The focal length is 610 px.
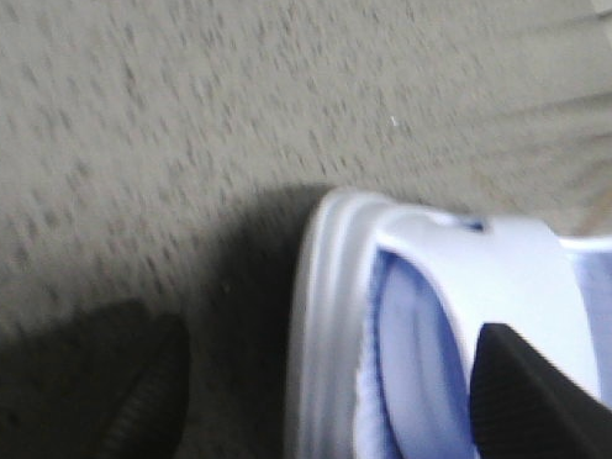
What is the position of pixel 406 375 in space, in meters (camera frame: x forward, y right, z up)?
(0.160, 0.026, -0.038)

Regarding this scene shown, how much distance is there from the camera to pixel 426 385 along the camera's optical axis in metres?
0.16

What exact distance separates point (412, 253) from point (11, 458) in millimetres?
104

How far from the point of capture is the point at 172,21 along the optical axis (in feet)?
0.48

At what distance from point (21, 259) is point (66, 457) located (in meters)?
0.05

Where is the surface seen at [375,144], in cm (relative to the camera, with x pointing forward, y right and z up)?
(22.2, 2.6, 3.1)

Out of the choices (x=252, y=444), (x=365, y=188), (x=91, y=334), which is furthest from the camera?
(x=365, y=188)

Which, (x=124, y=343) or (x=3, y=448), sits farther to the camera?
(x=124, y=343)

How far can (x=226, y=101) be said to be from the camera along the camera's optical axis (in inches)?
6.31

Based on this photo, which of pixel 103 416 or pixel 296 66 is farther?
pixel 296 66

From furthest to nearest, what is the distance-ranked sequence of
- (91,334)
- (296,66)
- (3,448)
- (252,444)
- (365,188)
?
(365,188) → (296,66) → (252,444) → (91,334) → (3,448)

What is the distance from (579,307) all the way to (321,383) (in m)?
0.10

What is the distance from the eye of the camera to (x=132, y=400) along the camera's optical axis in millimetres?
87

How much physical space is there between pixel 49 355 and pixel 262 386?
60 millimetres

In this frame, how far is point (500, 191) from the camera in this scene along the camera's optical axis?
0.33 metres

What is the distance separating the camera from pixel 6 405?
0.365 ft

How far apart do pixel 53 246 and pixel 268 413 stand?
74 millimetres

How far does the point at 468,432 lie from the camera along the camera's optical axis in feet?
0.49

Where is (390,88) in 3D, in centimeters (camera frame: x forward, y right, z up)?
(23.5, 3.3, 5.6)

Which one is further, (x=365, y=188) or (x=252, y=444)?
(x=365, y=188)

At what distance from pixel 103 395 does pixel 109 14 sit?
8.5cm

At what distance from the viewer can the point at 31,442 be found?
7.5 cm

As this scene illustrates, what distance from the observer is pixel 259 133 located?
0.558 ft
